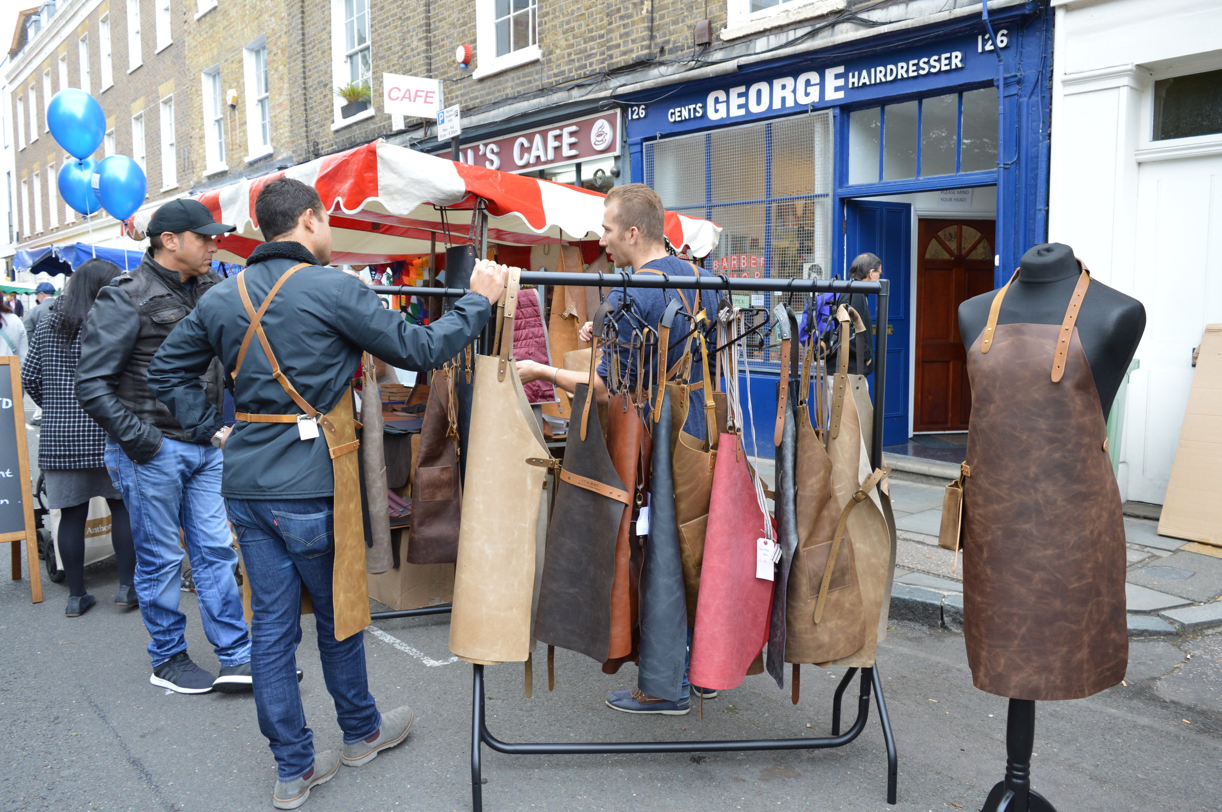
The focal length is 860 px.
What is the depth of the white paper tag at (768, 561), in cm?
262.7
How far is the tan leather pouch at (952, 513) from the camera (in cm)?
247.1
